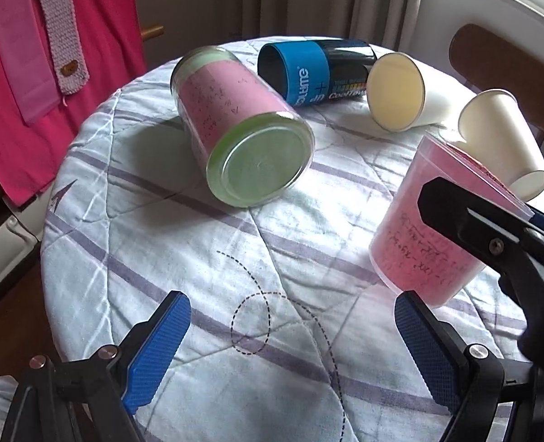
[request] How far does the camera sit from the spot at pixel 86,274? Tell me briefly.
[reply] Roughly 142 millimeters from the viewpoint.
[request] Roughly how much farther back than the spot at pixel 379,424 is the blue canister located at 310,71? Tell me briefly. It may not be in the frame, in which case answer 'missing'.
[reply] 111 millimeters, approximately.
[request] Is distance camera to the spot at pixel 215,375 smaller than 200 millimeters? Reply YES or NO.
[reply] YES
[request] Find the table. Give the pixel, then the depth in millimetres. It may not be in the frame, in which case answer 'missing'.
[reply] 205,281, 143 millimeters
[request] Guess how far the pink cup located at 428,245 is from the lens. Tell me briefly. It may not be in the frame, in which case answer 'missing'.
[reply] 102 millimeters or so.
